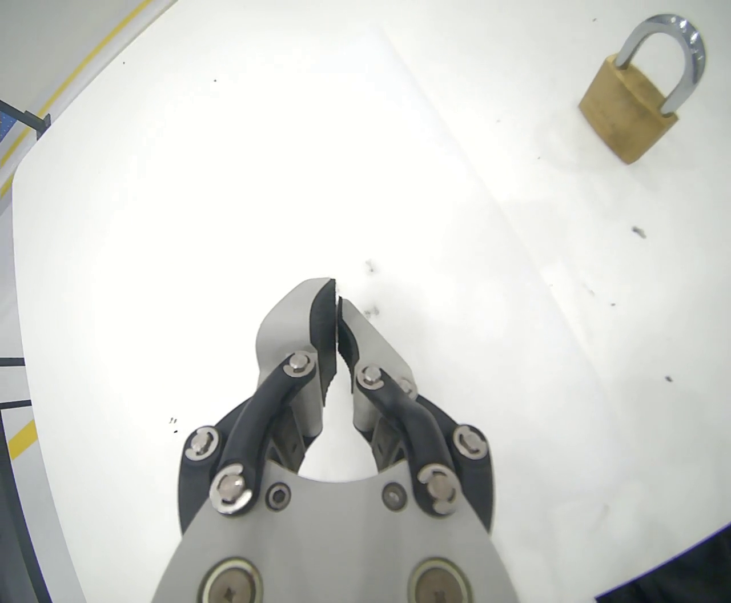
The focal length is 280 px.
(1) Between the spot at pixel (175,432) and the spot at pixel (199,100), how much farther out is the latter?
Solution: Estimated 4.4 cm.
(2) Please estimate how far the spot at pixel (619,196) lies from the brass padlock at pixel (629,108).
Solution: Best guess: 4.2 cm.
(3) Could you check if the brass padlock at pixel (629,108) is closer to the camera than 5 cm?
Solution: No.
